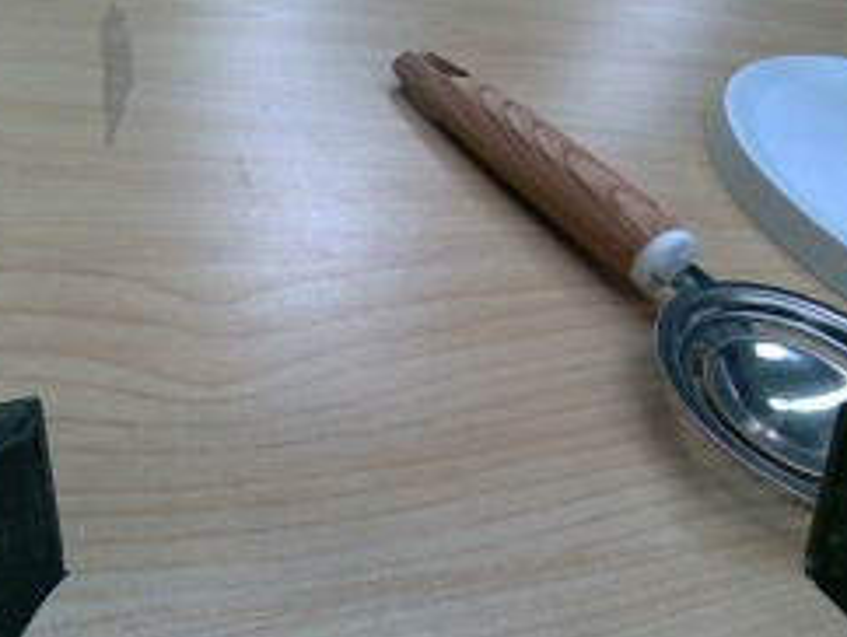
> What is the distance between the camera and the handle at (607, 215)? A rough figure will do. Spell it out.
twenty centimetres
> How wide must the gripper open to fit around the handle at (607, 215)? A rough figure will do. Spell it out.
two centimetres
> Please tell me the depth of the scoop at (768, 355) as seen from the camera. A rough figure will do. Spell it out.
eighteen centimetres
